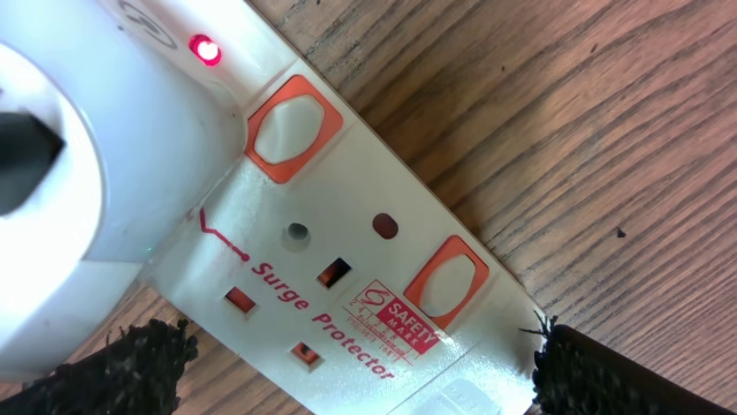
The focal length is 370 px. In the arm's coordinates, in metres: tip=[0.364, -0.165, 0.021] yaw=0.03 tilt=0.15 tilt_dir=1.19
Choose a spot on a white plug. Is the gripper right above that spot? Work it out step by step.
White plug: at (81, 173)
Going straight down, the gripper lands at: (364, 341)
Gap right in the picture ≈ -0.039 m
Gap up in the picture ≈ 0.050 m
Picture right, in the arm's axes = (cos(yaw), sin(yaw)) = (cos(0.03), sin(0.03)) = (1.000, 0.030)
Picture up, in the arm's axes = (-sin(yaw), cos(yaw)) = (-0.030, 1.000)
Move = gap right · picture right + gap up · picture up = -0.039 · (1.000, 0.030) + 0.050 · (-0.030, 1.000) = (-0.041, 0.049) m
Target = tip + move = (0.364, -0.165) + (-0.041, 0.049) = (0.323, -0.116) m
Distance to move = √((-0.041)² + 0.049²) = 0.064 m
Lined up (within 0.02 m)? 0.064 ≥ 0.02, so no
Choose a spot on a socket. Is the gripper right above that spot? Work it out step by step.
Socket: at (347, 271)
Going straight down, the gripper lands at: (364, 341)
Gap right in the picture ≈ -0.004 m
Gap up in the picture ≈ 0.019 m
Picture right, in the arm's axes = (cos(yaw), sin(yaw)) = (cos(0.03), sin(0.03)) = (1.000, 0.030)
Picture up, in the arm's axes = (-sin(yaw), cos(yaw)) = (-0.030, 1.000)
Move = gap right · picture right + gap up · picture up = -0.004 · (1.000, 0.030) + 0.019 · (-0.030, 1.000) = (-0.005, 0.019) m
Target = tip + move = (0.364, -0.165) + (-0.005, 0.019) = (0.359, -0.146) m
Distance to move = √((-0.005)² + 0.019²) = 0.01965 m
Lined up (within 0.02 m)? 0.01965 < 0.02, so yes
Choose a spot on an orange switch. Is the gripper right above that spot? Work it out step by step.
Orange switch: at (294, 128)
Going straight down, the gripper lands at: (364, 341)
Gap right in the picture ≈ -0.015 m
Gap up in the picture ≈ 0.052 m
Picture right, in the arm's axes = (cos(yaw), sin(yaw)) = (cos(0.03), sin(0.03)) = (1.000, 0.030)
Picture up, in the arm's axes = (-sin(yaw), cos(yaw)) = (-0.030, 1.000)
Move = gap right · picture right + gap up · picture up = -0.015 · (1.000, 0.030) + 0.052 · (-0.030, 1.000) = (-0.017, 0.052) m
Target = tip + move = (0.364, -0.165) + (-0.017, 0.052) = (0.347, -0.113) m
Distance to move = √((-0.017)² + 0.052²) = 0.055 m
Lined up (within 0.02 m)? 0.055 ≥ 0.02, so no
